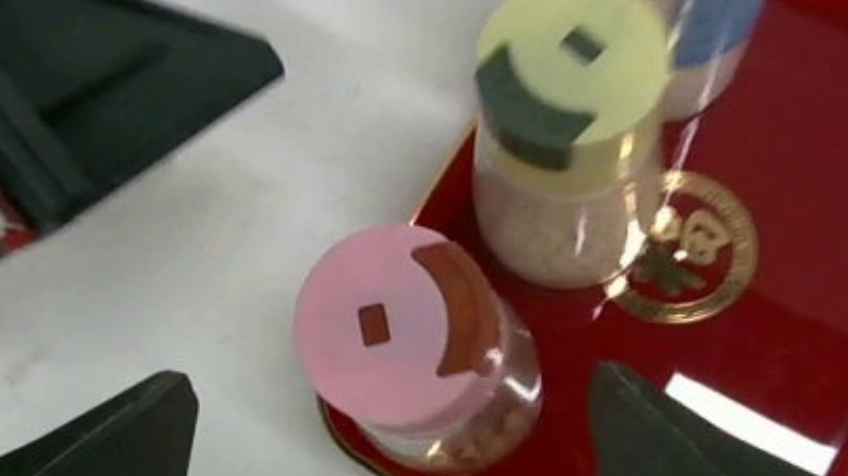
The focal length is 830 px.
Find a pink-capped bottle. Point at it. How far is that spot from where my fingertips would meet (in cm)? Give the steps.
Where the fingertips would meet: pixel (389, 387), depth ≈ 14.9 cm
Pink-capped bottle: pixel (406, 336), depth ≈ 18.4 cm
Ahead = object depth − fingertip depth = 18.4 − 14.9 = 3.5 cm
Right of the fingertips ≈ 0.3 cm
Down from the fingertips ≈ -0.7 cm
Distance = √(ahead² + right² + down²) = √(3.5² + 0.3² + (-0.7)²) = 3.6 cm
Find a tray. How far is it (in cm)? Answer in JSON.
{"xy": [840, 189], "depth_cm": 28.6}
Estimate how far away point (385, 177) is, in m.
0.315
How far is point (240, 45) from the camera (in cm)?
22.1
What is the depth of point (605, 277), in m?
0.285
